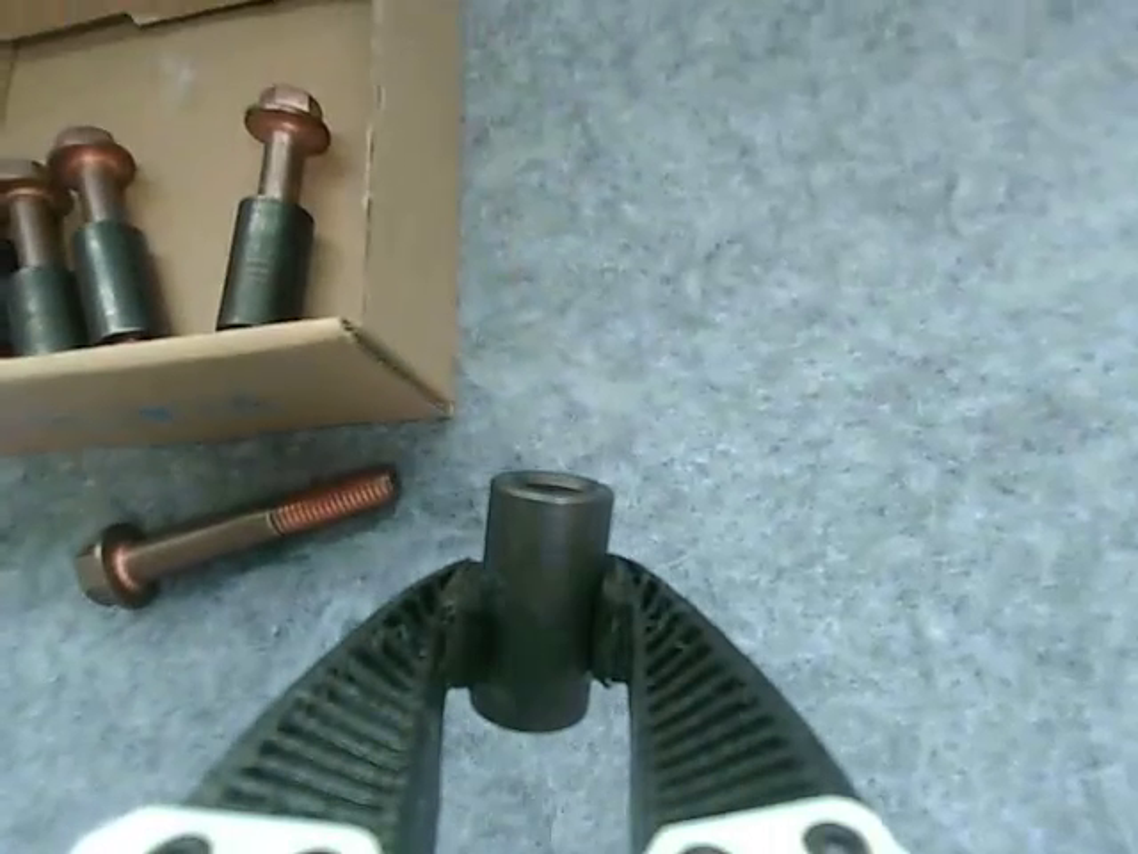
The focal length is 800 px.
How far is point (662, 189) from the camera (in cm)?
19.6
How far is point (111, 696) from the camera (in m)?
0.19
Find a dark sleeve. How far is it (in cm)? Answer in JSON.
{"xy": [546, 536], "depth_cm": 11.1}
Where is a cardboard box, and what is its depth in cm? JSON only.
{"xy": [413, 214], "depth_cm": 17.3}
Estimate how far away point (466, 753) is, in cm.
17.0
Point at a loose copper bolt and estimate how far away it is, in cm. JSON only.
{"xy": [233, 536], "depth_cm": 18.4}
